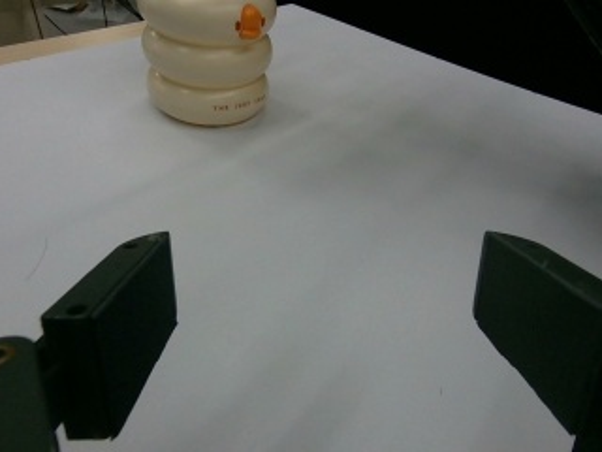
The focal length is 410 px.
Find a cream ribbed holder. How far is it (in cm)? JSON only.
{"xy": [207, 64], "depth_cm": 29.4}
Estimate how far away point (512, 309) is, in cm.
8.9
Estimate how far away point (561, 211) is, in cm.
31.5
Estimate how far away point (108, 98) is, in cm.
35.3
